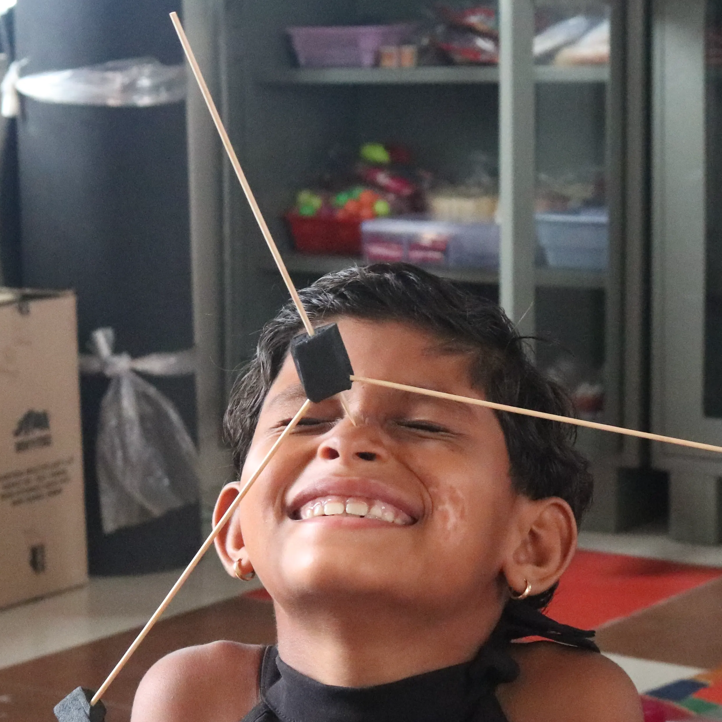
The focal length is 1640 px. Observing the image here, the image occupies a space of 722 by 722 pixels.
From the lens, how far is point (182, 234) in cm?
335

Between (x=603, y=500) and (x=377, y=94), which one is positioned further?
(x=377, y=94)

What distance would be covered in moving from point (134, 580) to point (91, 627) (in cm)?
33

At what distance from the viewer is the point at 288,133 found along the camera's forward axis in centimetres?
417

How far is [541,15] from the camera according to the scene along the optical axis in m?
3.36

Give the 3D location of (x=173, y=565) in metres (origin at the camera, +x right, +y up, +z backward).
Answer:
(-0.39, -0.42, -3.40)

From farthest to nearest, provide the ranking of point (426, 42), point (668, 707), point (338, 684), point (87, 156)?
point (426, 42) → point (87, 156) → point (668, 707) → point (338, 684)

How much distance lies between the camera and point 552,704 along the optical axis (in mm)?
944

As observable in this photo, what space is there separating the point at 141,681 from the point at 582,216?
2652 millimetres

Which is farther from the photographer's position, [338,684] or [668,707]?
[668,707]

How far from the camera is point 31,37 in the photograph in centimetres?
331

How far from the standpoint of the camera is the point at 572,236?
355cm

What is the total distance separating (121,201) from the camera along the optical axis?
3.27 meters

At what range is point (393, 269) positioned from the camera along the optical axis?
3.26ft

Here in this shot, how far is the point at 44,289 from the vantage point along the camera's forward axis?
332 cm

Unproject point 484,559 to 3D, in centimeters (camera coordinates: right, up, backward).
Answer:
(7, -11, -92)

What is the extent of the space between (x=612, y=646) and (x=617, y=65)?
4.35 feet

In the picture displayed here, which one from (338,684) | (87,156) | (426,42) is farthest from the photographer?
(426,42)

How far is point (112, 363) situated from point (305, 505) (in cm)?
243

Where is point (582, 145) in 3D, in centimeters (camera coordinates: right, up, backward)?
(47, 46, -352)

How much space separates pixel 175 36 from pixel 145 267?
47 cm

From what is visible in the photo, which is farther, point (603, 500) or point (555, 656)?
point (603, 500)

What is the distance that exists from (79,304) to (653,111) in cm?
128
